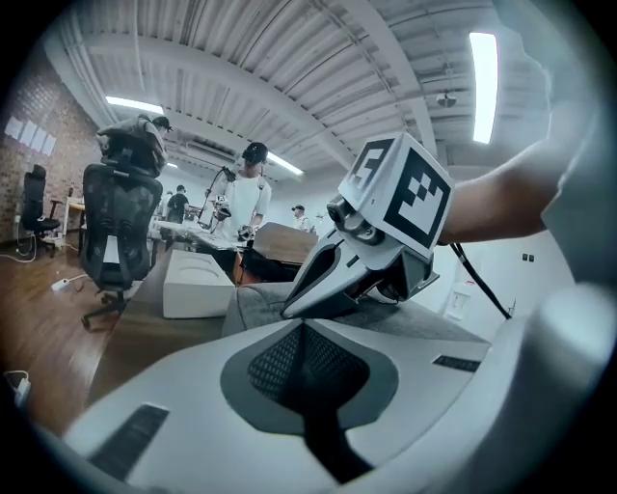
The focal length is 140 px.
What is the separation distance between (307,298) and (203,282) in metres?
0.202

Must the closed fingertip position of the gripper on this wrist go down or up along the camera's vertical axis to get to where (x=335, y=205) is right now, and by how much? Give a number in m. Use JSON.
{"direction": "up", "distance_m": 0.090}

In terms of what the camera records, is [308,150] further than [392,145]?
Yes

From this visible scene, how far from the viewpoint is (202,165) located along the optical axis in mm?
3679

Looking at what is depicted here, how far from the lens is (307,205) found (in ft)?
12.543

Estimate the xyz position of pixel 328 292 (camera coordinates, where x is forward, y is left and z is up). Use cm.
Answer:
(11.8, -1.9, -4.1)

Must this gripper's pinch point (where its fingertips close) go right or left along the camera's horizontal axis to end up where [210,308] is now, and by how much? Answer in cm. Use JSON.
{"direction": "left", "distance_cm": 17.9}

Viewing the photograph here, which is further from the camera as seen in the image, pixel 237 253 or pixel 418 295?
pixel 418 295

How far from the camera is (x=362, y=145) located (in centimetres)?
248.5

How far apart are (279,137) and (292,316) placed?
3.546 meters

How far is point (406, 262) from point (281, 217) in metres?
4.507

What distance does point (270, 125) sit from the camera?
7.751ft

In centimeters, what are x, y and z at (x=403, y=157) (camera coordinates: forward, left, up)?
(7.3, -6.1, 5.4)

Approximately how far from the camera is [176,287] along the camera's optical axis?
18.0 cm

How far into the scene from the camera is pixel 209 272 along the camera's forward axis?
27.8 centimetres

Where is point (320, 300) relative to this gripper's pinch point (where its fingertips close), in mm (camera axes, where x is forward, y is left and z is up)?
(12, -5, 4)

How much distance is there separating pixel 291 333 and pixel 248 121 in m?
3.473

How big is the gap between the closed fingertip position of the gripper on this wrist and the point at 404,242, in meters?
0.083

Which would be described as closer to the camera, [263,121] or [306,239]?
[306,239]

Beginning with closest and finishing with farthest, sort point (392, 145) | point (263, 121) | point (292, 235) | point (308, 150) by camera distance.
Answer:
point (392, 145), point (292, 235), point (263, 121), point (308, 150)

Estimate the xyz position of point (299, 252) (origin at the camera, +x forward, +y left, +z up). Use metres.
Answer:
(0.516, 0.022, -0.028)

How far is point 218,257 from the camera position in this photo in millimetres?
453

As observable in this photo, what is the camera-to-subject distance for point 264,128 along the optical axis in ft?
8.082

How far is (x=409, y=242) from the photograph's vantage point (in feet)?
0.280

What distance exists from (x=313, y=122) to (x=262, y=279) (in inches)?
105.96

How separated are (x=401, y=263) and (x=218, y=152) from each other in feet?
14.931

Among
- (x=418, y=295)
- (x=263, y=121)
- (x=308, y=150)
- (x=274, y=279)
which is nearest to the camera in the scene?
(x=274, y=279)
